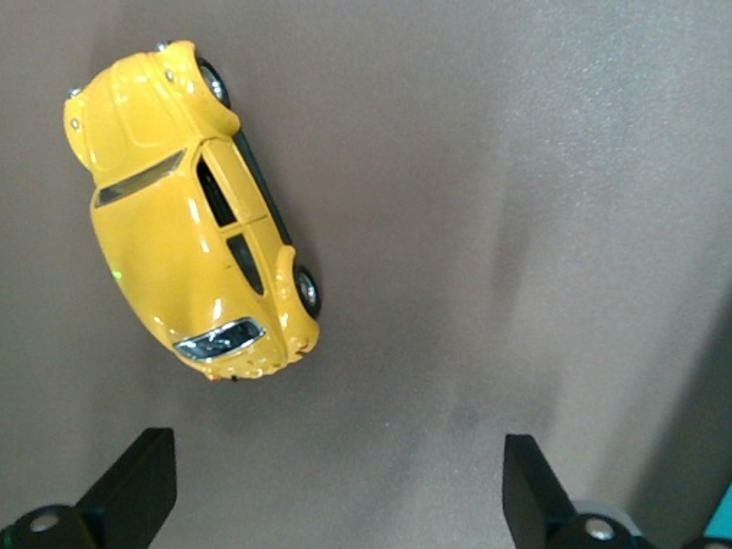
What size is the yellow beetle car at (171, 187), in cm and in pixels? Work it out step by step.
Real size ≈ 10.2 cm
Endpoints: (115, 64), (259, 376)
Size in the image = √((259 - 115)² + (376 - 64)²) = 344 px
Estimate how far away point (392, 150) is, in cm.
17.1
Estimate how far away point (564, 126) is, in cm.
16.2
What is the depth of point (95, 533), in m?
0.111
